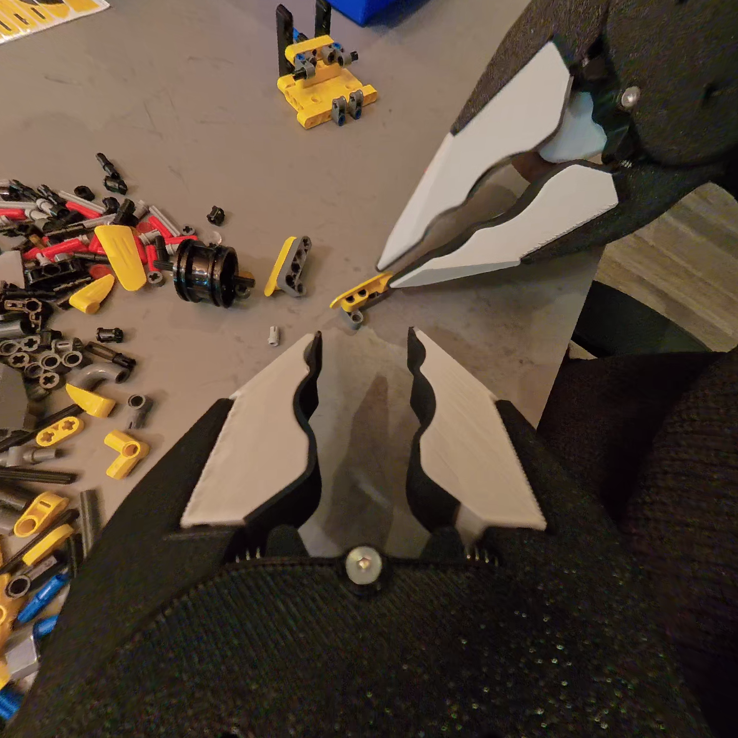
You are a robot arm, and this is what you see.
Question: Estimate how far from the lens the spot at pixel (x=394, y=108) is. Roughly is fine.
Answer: 24 cm.

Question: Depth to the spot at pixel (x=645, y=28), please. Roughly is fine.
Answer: 10 cm.

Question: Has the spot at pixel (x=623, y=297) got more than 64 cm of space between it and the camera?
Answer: No.

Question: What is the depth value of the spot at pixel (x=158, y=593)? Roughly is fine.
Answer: 5 cm.

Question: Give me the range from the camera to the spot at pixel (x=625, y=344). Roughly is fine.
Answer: 33 cm.

